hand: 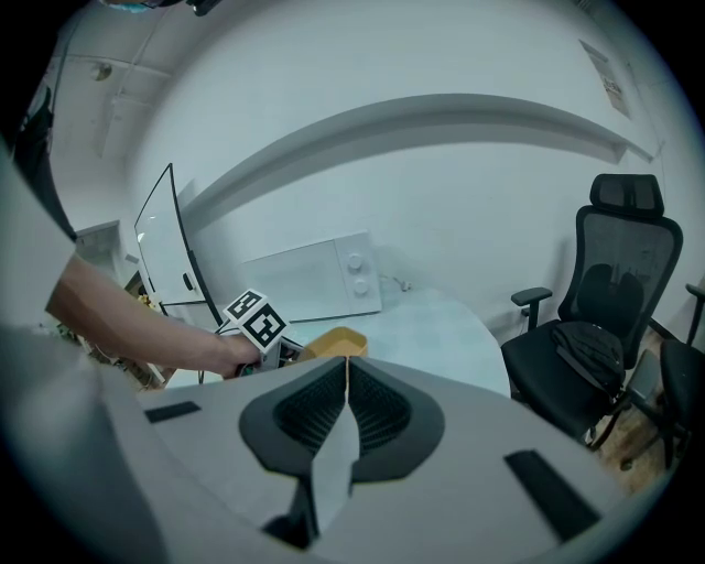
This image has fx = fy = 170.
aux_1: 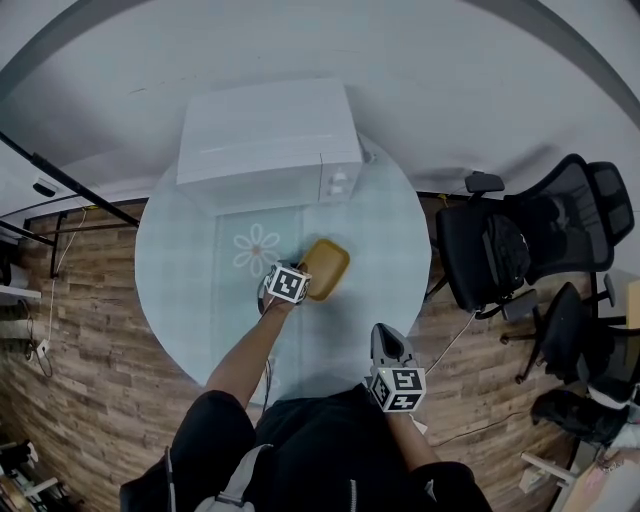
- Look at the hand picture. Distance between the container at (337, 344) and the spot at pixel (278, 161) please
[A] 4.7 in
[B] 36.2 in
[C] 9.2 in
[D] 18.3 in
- B
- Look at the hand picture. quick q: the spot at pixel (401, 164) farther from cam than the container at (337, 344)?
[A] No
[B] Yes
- B
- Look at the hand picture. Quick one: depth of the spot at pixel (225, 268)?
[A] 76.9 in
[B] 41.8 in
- B
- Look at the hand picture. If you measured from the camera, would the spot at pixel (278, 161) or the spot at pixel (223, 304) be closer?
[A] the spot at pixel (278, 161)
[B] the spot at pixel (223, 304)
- A
